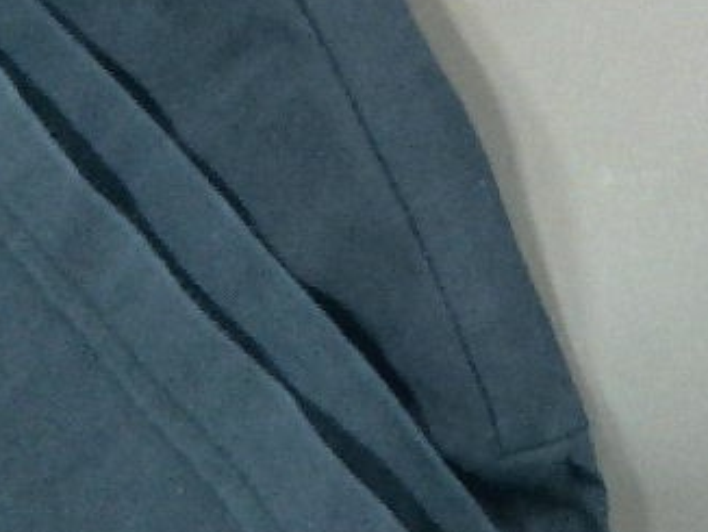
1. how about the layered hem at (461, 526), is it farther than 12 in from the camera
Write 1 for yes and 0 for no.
0
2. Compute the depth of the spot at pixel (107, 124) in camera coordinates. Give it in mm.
196 mm
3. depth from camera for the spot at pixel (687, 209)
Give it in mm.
176 mm
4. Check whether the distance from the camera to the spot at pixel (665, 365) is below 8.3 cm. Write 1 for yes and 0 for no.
0
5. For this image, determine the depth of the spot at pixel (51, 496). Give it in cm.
18.5 cm
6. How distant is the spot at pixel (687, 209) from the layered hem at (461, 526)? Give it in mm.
69 mm
